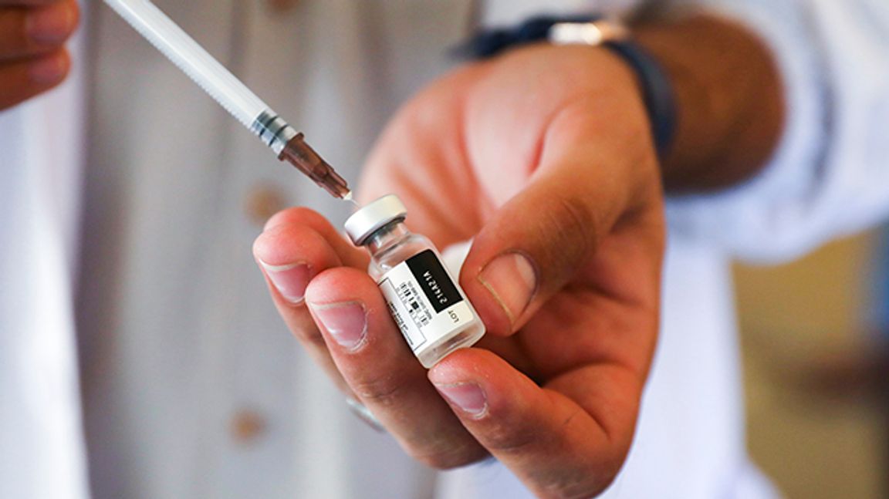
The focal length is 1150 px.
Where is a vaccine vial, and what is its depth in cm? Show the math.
Location: (414, 281)
Opposite edges: (367, 205), (456, 349)
Apparent size = √((456 - 367)² + (349 - 205)²) = 169 px
Real size ≈ 3.6 cm
Depth = focal length · real size / apparent size = 1150 · 3.6 / 169 = 24.5 cm
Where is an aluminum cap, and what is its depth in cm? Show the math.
Location: (374, 217)
Opposite edges: (348, 234), (401, 201)
Apparent size = √((401 - 348)² + (234 - 201)²) = 62 px
Real size ≈ 1.3 cm
Depth = focal length · real size / apparent size = 1150 · 1.3 / 62 = 24.1 cm
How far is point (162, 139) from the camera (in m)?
0.336
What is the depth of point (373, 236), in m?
0.252
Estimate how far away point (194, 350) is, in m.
0.341
